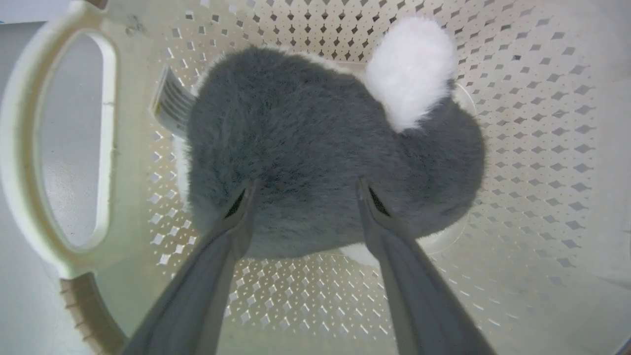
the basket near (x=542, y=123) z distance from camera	18.5 cm
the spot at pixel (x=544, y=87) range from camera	17.6 cm
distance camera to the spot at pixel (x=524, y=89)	19.0 cm
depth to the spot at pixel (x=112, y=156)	11.0 cm
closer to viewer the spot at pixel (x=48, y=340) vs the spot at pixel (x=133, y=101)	the spot at pixel (x=133, y=101)
